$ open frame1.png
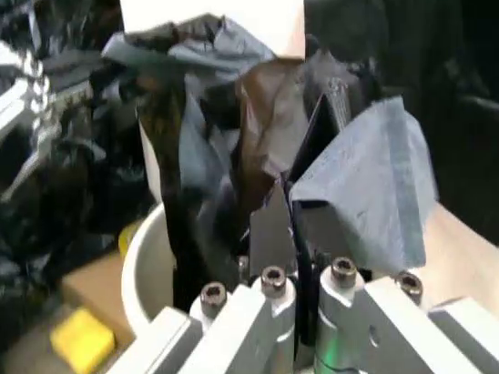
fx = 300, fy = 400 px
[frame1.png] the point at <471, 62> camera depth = 31.8cm
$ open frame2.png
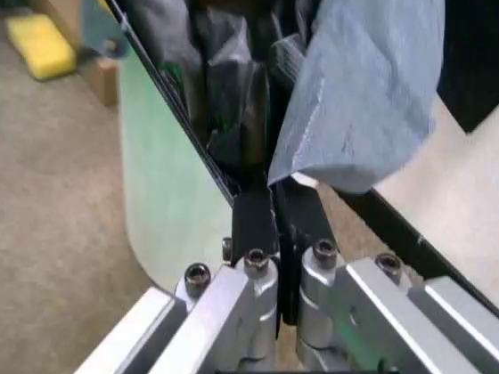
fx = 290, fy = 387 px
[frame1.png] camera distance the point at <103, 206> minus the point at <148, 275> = 38.6cm
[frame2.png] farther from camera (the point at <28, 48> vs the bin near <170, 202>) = The point at <28, 48>
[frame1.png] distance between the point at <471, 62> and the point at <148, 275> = 37.7cm
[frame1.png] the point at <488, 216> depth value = 32.9cm
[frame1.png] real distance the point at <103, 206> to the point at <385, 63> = 59.7cm
